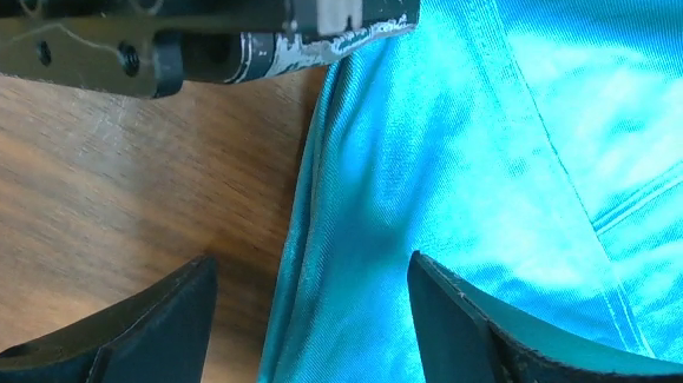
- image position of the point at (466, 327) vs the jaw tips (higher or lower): lower
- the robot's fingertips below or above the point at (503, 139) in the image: below
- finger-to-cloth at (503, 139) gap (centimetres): 7.4
